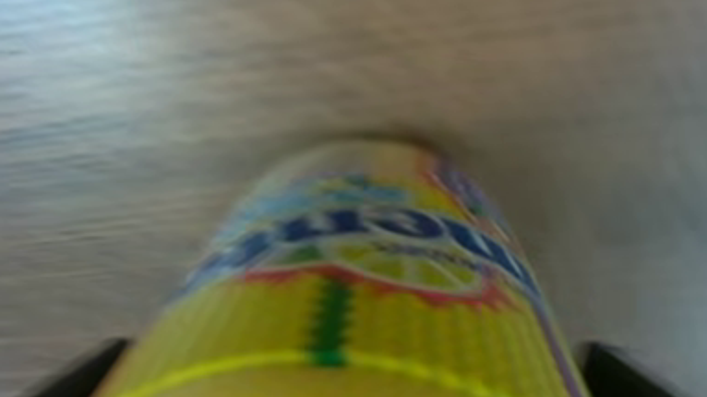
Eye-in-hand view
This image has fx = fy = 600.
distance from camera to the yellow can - 0.055 m.
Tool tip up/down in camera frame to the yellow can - Up.
